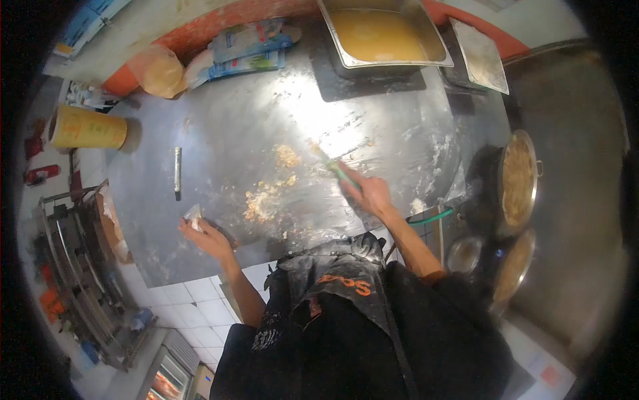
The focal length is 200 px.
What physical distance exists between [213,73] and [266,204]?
39.0cm

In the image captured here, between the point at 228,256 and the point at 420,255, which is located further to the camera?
the point at 228,256

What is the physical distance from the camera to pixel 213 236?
460 mm

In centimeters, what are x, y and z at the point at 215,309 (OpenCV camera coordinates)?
(-102.4, 100.7, 150.2)

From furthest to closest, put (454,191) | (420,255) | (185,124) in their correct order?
(454,191) → (185,124) → (420,255)

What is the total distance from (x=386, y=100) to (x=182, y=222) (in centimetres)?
68.0

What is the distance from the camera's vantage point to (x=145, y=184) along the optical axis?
0.45 m

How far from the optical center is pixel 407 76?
0.53 metres

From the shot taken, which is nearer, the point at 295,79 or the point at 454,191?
the point at 295,79

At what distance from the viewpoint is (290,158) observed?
49.6 centimetres

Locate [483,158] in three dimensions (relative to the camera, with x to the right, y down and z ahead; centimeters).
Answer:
(85.5, -23.3, 84.4)

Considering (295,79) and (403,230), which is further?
(295,79)

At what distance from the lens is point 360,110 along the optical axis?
0.51 meters

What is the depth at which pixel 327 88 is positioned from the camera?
1.587ft

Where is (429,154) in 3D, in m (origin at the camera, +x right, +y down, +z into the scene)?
(0.329, -0.147, 0.573)

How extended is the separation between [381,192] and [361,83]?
1.031 ft

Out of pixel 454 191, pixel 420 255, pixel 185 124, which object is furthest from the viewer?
pixel 454 191

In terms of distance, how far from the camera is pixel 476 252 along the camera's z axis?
33.60 inches

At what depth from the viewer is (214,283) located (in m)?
1.41

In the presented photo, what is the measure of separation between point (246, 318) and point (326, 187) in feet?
1.26

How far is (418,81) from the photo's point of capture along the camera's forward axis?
0.54 metres

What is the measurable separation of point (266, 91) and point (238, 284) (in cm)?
49.4

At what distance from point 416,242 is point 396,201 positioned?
0.620 feet
